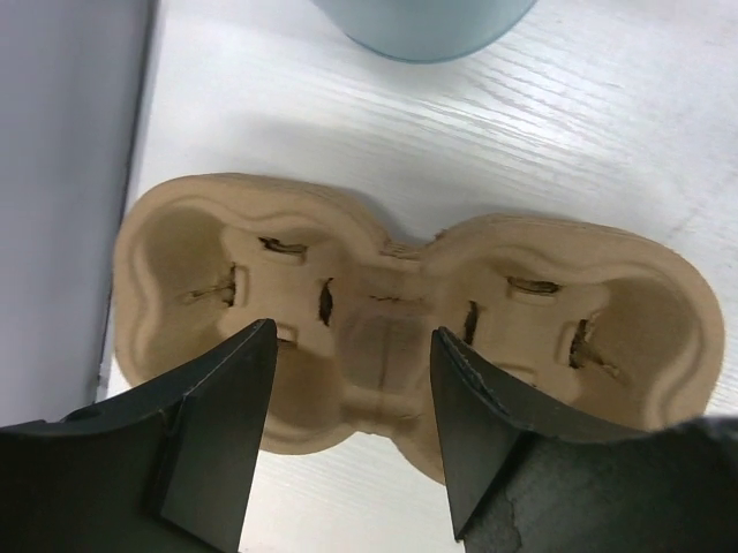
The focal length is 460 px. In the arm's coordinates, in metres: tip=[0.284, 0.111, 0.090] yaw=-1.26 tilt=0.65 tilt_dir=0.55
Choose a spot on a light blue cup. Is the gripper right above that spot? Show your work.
Light blue cup: at (421, 31)
Spot straight below the gripper: (355, 327)
Offset right in the image ≈ 0.016 m
Offset up in the image ≈ 0.100 m
Image right, in the arm's axes = (cos(yaw), sin(yaw)) = (cos(-1.26), sin(-1.26)) = (0.306, -0.952)
Image up, in the arm's axes = (-sin(yaw), cos(yaw)) = (0.952, 0.306)
Move = offset right × image right + offset up × image up = 0.016 × (0.306, -0.952) + 0.100 × (0.952, 0.306) = (0.100, 0.015) m
Target = tip + move = (0.284, 0.111) + (0.100, 0.015) = (0.384, 0.126) m
Length of the move = √(0.100² + 0.015²) = 0.101 m
Lined up (within 0.02 m)? 0.101 ≥ 0.02, so no
